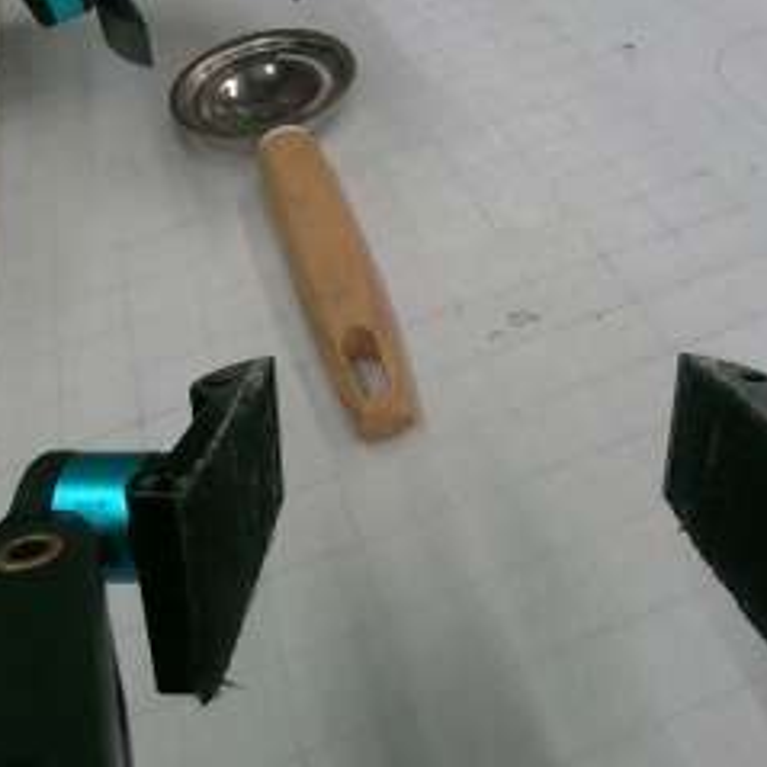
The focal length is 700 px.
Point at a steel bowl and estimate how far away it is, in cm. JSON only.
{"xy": [261, 81], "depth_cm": 27.9}
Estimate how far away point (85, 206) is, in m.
0.263
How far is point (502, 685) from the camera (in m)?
0.143
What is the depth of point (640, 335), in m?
0.190
